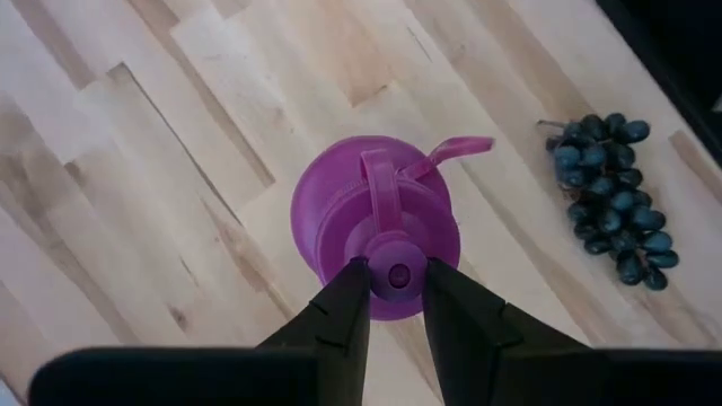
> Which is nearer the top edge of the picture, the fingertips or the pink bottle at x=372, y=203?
The pink bottle at x=372, y=203.
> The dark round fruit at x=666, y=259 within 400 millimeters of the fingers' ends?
yes
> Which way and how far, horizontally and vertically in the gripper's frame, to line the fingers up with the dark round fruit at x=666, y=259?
Right 22.5 centimeters / down 8.0 centimeters.
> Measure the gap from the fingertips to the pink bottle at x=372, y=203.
Roughly 2.2 centimeters.
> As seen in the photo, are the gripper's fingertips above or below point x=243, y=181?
Below.
